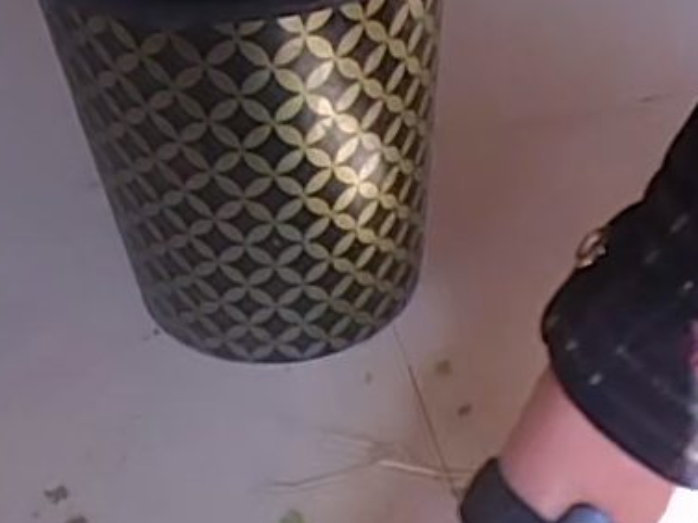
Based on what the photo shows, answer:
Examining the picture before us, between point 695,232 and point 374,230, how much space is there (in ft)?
1.10

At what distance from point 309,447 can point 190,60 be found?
22.0 centimetres

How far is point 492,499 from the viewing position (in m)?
0.34

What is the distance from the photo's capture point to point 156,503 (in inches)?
22.94

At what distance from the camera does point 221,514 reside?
1.896 feet

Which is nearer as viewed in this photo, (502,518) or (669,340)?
(669,340)

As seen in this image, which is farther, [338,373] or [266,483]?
[338,373]

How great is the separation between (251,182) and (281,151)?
0.02 metres

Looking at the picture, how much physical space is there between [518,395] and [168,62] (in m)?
0.27

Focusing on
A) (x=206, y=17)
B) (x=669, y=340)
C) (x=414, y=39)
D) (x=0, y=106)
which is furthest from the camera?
(x=0, y=106)

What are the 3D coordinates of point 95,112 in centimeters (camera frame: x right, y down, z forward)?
(-12.5, -7.4, 57.0)

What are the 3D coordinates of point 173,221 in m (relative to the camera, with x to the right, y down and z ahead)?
(-0.091, -0.020, 0.591)

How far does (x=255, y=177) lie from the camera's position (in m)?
0.56

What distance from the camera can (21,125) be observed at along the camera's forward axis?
1537 millimetres

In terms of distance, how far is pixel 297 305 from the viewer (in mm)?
628

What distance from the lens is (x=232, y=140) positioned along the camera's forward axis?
21.36 inches

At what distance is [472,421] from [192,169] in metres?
0.21

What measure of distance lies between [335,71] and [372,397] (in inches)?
7.81

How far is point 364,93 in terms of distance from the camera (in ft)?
1.80

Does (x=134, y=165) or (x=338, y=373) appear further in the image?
(x=338, y=373)

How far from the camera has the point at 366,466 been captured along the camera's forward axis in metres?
0.59

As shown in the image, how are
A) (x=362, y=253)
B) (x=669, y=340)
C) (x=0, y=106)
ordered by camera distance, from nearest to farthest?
(x=669, y=340)
(x=362, y=253)
(x=0, y=106)

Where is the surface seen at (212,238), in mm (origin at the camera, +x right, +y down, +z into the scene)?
(-71, -12, 591)
